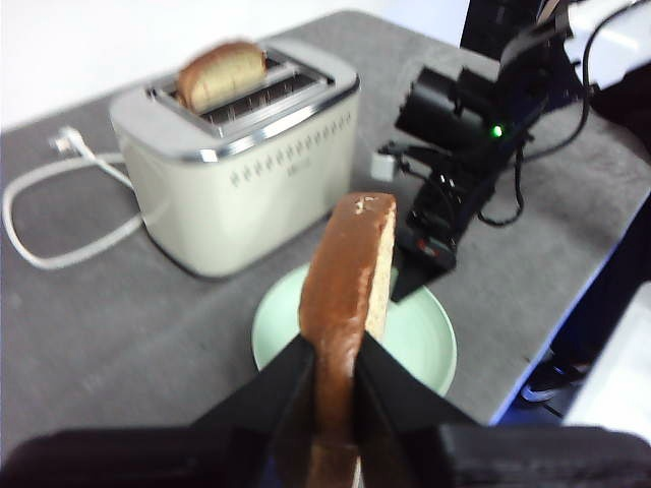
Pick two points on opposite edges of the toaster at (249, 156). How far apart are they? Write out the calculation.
Physical size ≈ 25.3 cm
Endpoints: (136, 197), (356, 119)
Size in the image = √((356 − 136)² + (197 − 119)²) = 233 px
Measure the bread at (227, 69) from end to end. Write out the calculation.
Physical size ≈ 9.2 cm
Endpoints: (177, 97), (261, 51)
Size in the image = √((261 − 177)² + (97 − 51)²) = 96 px
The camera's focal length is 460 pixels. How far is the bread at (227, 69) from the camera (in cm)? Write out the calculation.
Distance = focal length × physical size / size in the image = 460 × 9.2 / 96 = 44.1 cm
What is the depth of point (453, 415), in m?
0.081
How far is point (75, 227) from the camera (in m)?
0.575
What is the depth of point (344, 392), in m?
0.107
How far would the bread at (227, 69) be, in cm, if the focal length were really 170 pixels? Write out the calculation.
Distance = focal length × physical size / size in the image = 170 × 9.2 / 96 = 16.3 cm
